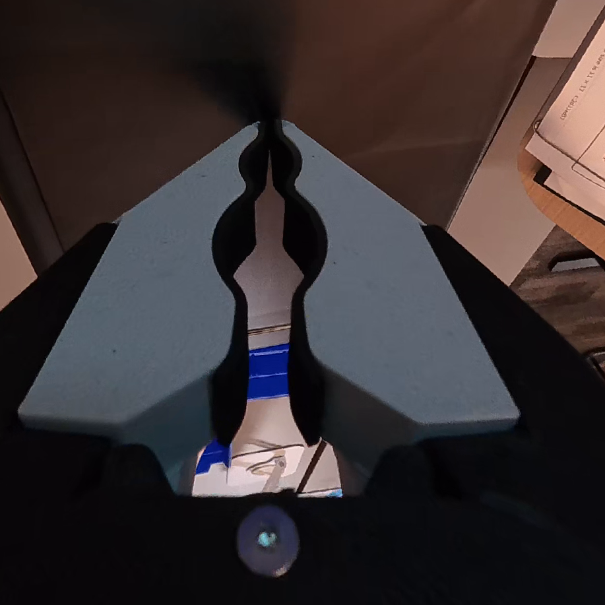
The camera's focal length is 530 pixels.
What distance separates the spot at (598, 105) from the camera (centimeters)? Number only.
31.5

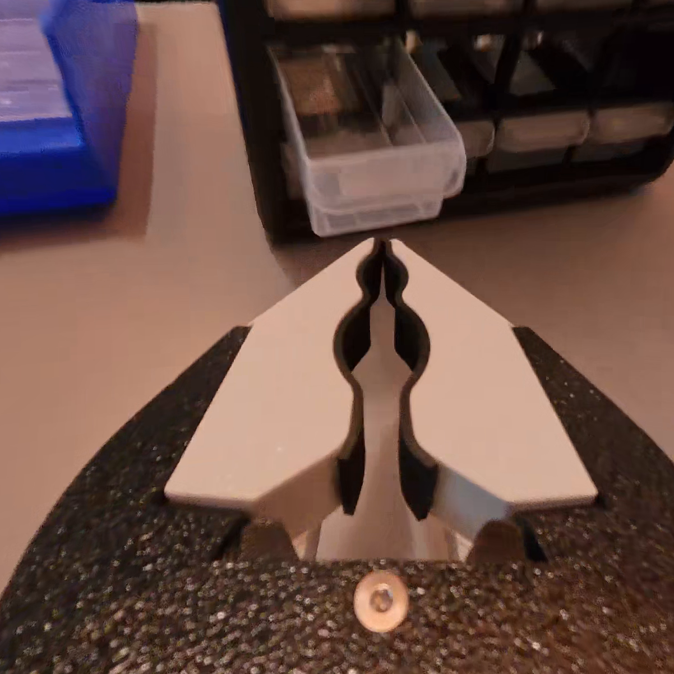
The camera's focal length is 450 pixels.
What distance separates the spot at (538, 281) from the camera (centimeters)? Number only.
24.1

